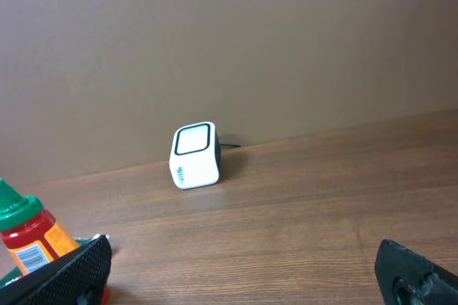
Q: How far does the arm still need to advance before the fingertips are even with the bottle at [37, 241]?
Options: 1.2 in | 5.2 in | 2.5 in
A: 5.2 in
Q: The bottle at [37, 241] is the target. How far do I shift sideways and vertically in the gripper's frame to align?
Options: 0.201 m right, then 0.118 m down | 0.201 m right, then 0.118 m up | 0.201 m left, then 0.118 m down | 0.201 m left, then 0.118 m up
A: 0.201 m left, then 0.118 m down
